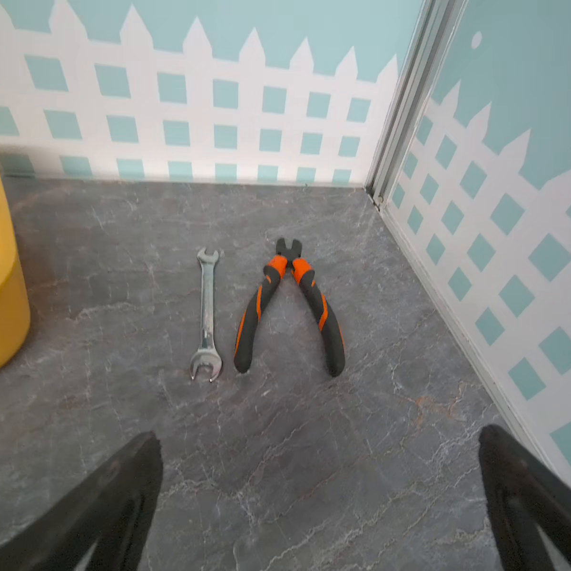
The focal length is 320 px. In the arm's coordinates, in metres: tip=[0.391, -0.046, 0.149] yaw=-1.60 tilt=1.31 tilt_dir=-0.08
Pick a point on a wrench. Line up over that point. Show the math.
Wrench: at (206, 312)
Where the gripper would land: (274, 556)
Offset right in the picture ~ -0.078 m
Offset up in the picture ~ 0.154 m
Picture right, in the arm's axes = (cos(yaw), sin(yaw)) = (cos(-1.60), sin(-1.60)) = (-0.029, -1.000)
Picture up, in the arm's axes = (-sin(yaw), cos(yaw)) = (1.000, -0.029)
Move = offset right * picture right + offset up * picture up = -0.078 * (-0.029, -1.000) + 0.154 * (1.000, -0.029) = (0.156, 0.074) m
New position = tip + move = (0.391, -0.046) + (0.156, 0.074) = (0.547, 0.028) m
Distance to move = sqrt(0.156**2 + 0.074**2) = 0.173 m
Lined up to begin with (within 0.02 m)? 0.173 >= 0.02, so no
